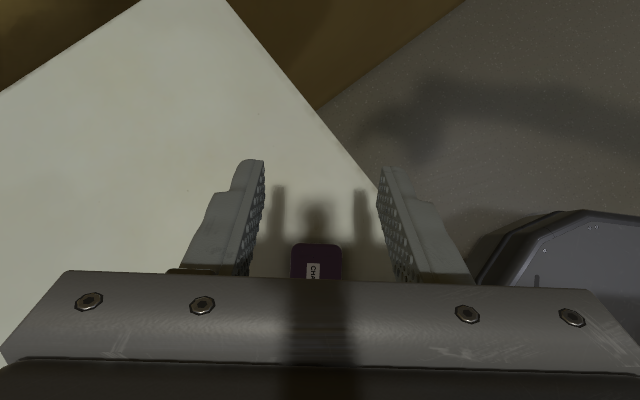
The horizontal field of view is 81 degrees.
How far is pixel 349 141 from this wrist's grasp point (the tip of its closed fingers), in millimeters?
925

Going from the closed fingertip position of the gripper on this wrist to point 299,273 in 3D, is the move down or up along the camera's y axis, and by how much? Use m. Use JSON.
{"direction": "down", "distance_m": 0.059}

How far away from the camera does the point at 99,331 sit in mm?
63

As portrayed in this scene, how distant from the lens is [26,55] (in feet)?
1.086

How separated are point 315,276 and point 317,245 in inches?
0.85

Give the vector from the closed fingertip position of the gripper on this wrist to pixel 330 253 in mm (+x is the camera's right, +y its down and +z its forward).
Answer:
(7, 45, 99)

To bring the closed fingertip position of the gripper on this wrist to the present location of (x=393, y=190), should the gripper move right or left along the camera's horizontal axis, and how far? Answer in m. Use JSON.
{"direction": "right", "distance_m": 0.027}

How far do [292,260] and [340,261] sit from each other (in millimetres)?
34

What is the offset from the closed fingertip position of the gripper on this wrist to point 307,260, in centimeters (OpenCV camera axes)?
(-1.0, 5.0, 9.8)

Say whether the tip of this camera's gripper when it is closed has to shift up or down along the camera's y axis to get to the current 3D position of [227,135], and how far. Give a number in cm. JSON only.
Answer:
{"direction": "up", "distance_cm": 4.5}

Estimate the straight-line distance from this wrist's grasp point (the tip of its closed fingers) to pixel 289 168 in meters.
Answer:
0.141

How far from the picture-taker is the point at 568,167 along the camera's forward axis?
1.091m

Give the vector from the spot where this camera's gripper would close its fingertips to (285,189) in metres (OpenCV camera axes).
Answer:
(-0.028, -0.001, 0.135)

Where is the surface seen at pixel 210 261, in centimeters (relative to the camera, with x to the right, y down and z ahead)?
(-2.9, 1.6, 9.9)

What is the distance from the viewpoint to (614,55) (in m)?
1.143

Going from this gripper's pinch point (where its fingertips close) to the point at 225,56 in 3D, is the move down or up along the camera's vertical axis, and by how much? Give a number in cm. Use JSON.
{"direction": "up", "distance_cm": 11.2}

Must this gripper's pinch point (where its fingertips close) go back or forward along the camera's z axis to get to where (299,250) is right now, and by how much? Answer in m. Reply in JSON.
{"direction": "forward", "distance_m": 0.099}

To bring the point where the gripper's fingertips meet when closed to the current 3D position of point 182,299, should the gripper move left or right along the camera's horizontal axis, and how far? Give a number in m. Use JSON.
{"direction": "left", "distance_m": 0.027}

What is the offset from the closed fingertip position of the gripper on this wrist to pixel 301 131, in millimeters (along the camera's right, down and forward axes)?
(-16, -49, 141)

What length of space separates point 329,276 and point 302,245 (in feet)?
0.094
